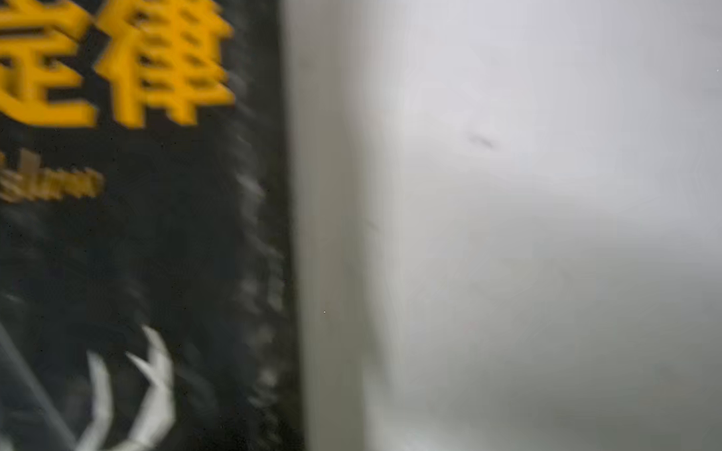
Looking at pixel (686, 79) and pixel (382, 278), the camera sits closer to pixel (686, 79).
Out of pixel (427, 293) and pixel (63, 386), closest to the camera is pixel (63, 386).
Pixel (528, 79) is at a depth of 10.8 cm.
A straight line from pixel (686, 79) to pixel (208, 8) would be 9.9 cm long.
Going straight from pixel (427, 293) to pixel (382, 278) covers 1.2 cm.
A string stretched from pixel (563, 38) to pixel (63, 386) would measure 12.7 cm.
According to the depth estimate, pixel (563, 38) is 10.6 cm from the camera.
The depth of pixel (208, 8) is 10.5 cm.
